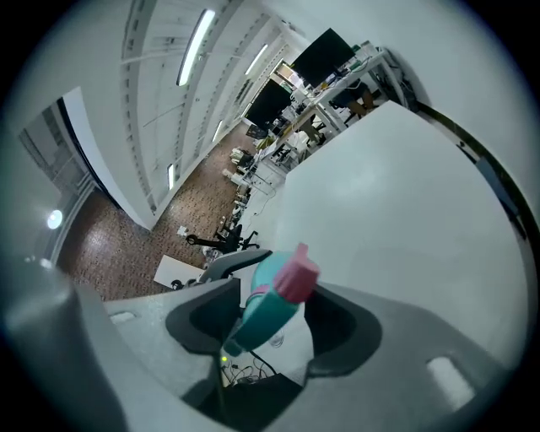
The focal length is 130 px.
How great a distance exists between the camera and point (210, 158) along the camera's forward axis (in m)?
5.231

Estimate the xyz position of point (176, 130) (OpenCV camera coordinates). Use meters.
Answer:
(-2.482, -2.277, 2.514)

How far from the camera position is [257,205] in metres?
3.319

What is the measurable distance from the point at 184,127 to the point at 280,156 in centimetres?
267.5

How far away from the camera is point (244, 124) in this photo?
5106mm

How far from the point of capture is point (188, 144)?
361.4cm

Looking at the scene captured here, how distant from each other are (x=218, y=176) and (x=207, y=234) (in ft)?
8.495

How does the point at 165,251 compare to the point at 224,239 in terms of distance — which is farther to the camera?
the point at 165,251

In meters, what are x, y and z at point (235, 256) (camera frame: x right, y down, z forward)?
(-0.053, 0.058, 0.181)

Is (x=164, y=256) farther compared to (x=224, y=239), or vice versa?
(x=164, y=256)

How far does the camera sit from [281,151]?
3020 mm

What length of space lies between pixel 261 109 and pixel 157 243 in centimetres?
449.8

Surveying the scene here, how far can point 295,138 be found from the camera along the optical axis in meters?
3.296

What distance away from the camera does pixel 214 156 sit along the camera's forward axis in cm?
538.7

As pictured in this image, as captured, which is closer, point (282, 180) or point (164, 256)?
point (282, 180)

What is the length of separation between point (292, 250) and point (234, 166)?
20.368 ft

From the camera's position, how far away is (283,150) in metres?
3.022

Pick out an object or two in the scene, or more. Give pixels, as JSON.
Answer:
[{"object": "pink nozzle", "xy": [295, 271]}]
